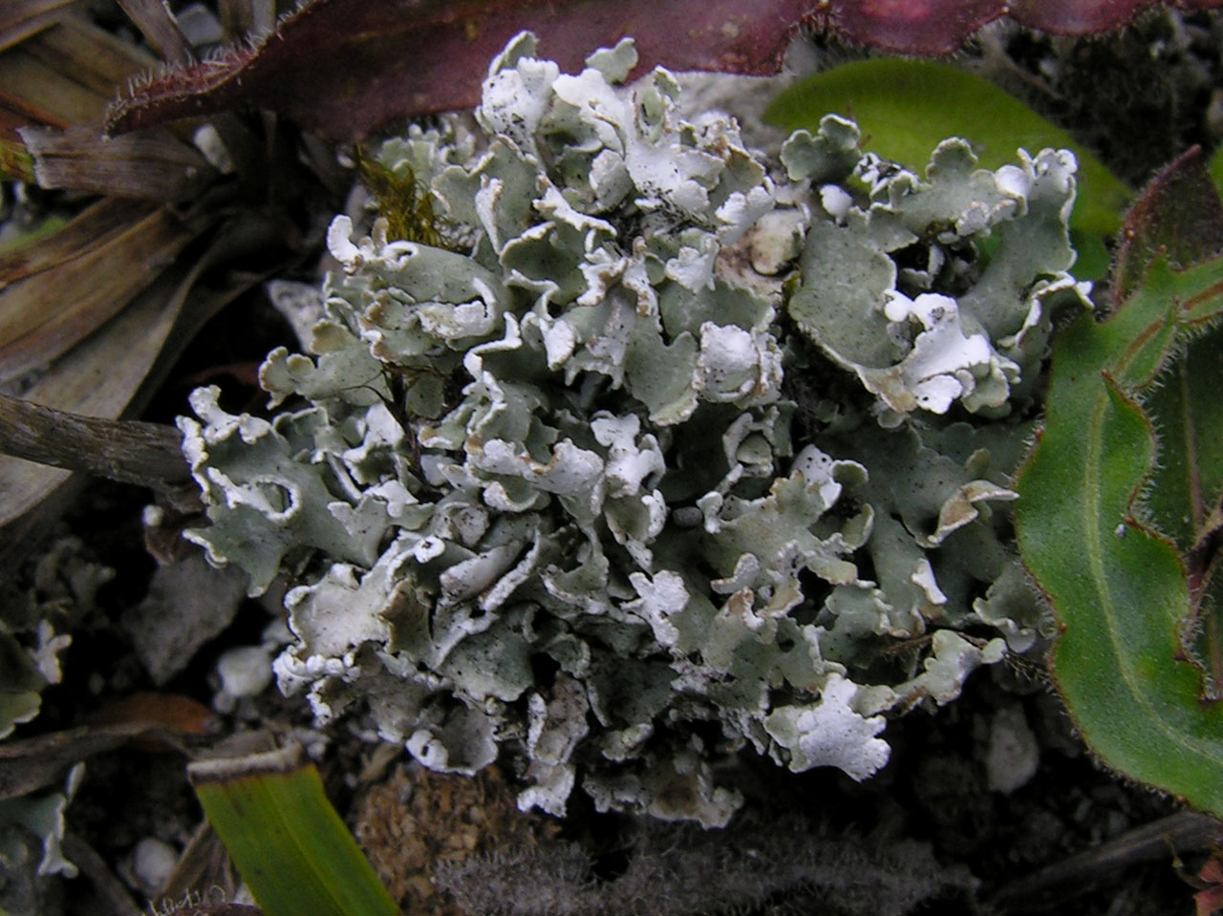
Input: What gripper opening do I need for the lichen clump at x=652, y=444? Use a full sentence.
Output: Edge to edge, the lichen clump at x=652, y=444 spans 5.5 cm.
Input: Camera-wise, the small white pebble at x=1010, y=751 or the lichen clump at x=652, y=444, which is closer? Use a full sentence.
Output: Of the lichen clump at x=652, y=444 and the small white pebble at x=1010, y=751, the one nearer the lens is the lichen clump.
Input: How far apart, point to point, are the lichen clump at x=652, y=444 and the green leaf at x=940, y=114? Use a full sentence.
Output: A straight line from the lichen clump at x=652, y=444 to the green leaf at x=940, y=114 would be 3.5 cm long.
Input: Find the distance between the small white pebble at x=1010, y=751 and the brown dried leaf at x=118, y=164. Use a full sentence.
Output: From the small white pebble at x=1010, y=751 to the brown dried leaf at x=118, y=164 it is 7.5 cm.
